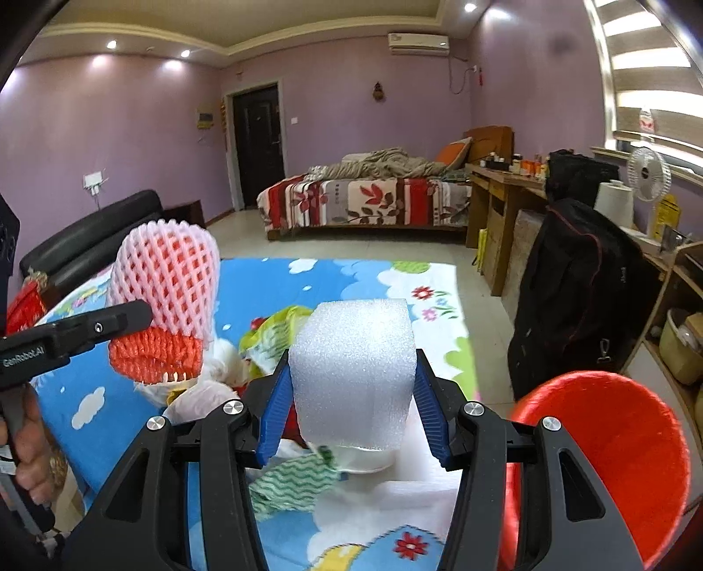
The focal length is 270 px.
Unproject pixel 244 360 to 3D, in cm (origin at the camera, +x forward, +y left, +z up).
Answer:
(28.4, 12.4, -8.0)

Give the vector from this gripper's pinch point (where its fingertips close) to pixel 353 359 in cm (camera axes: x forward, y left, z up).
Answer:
(-2.8, 0.1, 1.0)

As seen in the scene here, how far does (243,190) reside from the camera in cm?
401.0

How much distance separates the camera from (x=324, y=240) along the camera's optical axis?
8.111ft

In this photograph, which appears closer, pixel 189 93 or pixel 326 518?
pixel 326 518

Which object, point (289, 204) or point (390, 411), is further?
point (289, 204)

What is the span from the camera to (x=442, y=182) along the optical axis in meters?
2.107

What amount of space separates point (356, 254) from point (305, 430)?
2.058 metres

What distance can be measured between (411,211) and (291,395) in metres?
2.225

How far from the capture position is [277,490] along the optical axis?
0.150 m

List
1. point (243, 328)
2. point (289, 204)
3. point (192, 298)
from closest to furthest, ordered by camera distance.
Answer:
1. point (192, 298)
2. point (243, 328)
3. point (289, 204)

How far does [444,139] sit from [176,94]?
362.4cm

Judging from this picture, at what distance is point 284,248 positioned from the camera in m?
2.367

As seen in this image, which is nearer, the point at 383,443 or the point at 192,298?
the point at 383,443

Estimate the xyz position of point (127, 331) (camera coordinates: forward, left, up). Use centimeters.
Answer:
(11.2, 12.8, -2.4)

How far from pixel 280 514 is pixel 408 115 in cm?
382.7

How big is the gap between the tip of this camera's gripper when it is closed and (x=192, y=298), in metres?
0.108

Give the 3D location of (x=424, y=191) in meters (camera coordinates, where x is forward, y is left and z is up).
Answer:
(2.064, -0.580, 0.810)

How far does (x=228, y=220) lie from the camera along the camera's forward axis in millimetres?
3659

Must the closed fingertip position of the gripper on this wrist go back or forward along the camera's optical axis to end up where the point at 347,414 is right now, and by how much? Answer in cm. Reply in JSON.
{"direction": "back", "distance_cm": 2.2}

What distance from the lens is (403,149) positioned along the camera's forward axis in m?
3.204

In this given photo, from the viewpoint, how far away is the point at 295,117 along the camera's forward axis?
3.241 m

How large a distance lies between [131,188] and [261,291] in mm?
2913

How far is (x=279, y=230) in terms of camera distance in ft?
8.458

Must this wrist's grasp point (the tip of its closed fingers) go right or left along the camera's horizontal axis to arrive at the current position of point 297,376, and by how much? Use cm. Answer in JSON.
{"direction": "left", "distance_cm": 2.4}

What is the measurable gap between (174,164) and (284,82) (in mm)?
1929

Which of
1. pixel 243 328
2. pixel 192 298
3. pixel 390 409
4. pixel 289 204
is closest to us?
pixel 390 409
